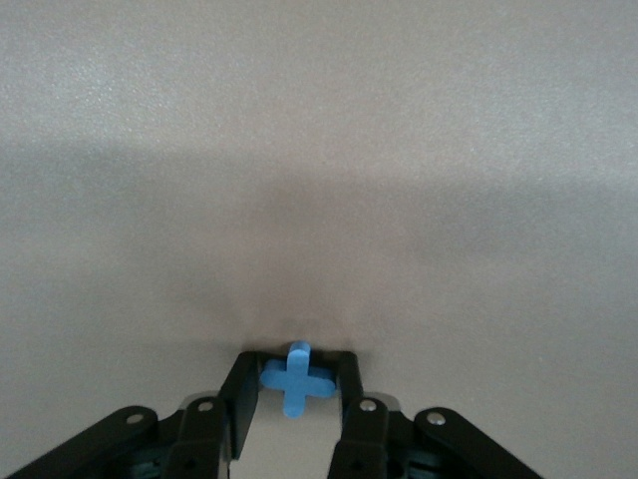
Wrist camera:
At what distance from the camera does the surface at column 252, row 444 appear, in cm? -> 16.4 cm
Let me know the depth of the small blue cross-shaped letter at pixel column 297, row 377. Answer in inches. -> 5.7 in
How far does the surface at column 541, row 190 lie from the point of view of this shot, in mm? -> 143 mm
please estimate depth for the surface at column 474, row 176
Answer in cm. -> 14.1 cm
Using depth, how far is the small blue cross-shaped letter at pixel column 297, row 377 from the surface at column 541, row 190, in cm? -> 11.5 cm
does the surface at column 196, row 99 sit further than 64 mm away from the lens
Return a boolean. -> True
